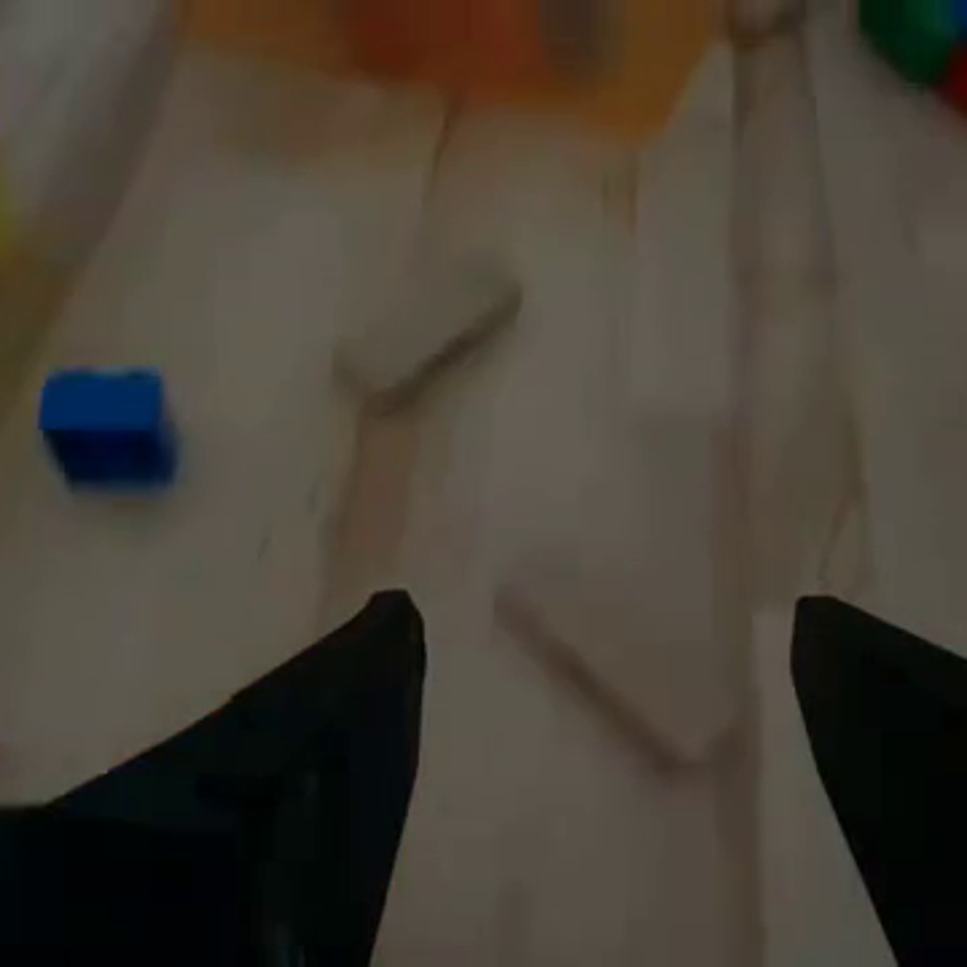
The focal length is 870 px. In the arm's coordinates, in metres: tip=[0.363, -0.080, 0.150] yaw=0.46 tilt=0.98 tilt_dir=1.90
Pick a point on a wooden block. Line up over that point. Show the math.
Wooden block: pixel (605, 672)
Going straight down, the gripper lands at: (475, 888)
Error right in the picture: about 0.034 m
Error up in the picture: about 0.057 m
Picture right, in the arm's axes = (cos(yaw), sin(yaw)) = (cos(0.46), sin(0.46)) = (0.896, 0.444)
Picture up, in the arm's axes = (-sin(yaw), cos(yaw)) = (-0.444, 0.896)
Move = error right * picture right + error up * picture up = 0.034 * (0.896, 0.444) + 0.057 * (-0.444, 0.896) = (0.005, 0.066) m
Goal = tip + move = (0.363, -0.080) + (0.005, 0.066) = (0.368, -0.014) m
Distance to move = sqrt(0.005^2 + 0.066^2) = 0.066 m
Lined up before the move (within 0.02 m)? 0.066 >= 0.02, so no
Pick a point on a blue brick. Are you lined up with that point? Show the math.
Blue brick: pixel (108, 425)
Going straight down, the gripper lands at: (475, 888)
Error right in the picture: about -0.115 m
Error up in the picture: about 0.110 m
Picture right, in the arm's axes = (cos(yaw), sin(yaw)) = (cos(0.46), sin(0.46)) = (0.896, 0.444)
Picture up, in the arm's axes = (-sin(yaw), cos(yaw)) = (-0.444, 0.896)
Move = error right * picture right + error up * picture up = -0.115 * (0.896, 0.444) + 0.110 * (-0.444, 0.896) = (-0.152, 0.048) m
Goal = tip + move = (0.363, -0.080) + (-0.152, 0.048) = (0.211, -0.032) m
Distance to move = sqrt((-0.152)^2 + 0.048^2) = 0.159 m
Lined up (within 0.02 m)? 0.159 >= 0.02, so no
